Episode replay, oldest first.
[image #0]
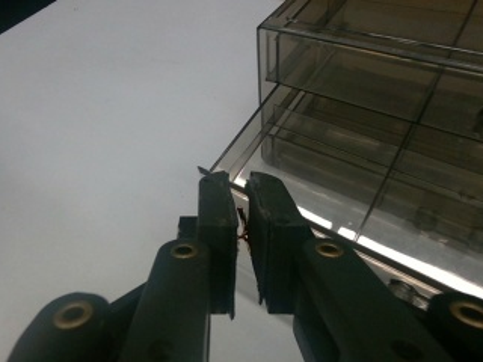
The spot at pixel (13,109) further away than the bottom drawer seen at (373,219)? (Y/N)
Y
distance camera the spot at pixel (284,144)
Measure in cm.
21.9 centimetres
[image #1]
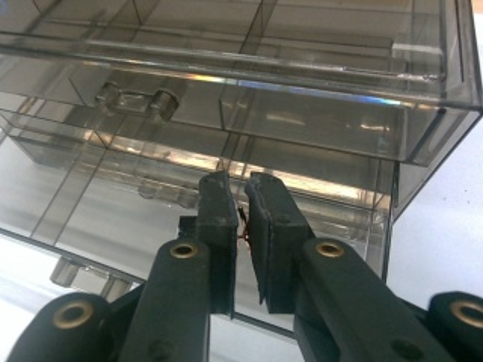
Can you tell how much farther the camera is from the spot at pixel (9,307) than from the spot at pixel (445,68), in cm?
6.4 centimetres
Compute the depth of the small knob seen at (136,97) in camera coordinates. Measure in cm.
13.3 centimetres
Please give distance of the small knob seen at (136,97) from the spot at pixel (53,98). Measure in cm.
5.5 centimetres
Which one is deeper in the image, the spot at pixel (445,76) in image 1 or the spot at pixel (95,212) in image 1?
The spot at pixel (95,212) in image 1
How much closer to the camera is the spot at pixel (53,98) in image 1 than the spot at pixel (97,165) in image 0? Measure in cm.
9.9 centimetres
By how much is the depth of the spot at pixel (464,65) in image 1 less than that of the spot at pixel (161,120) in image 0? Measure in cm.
17.4 centimetres
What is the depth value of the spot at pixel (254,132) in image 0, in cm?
19.0 centimetres
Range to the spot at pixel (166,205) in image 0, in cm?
22.6 centimetres
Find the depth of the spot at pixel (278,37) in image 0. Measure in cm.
16.2 centimetres
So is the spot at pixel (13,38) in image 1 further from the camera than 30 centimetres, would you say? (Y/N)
N
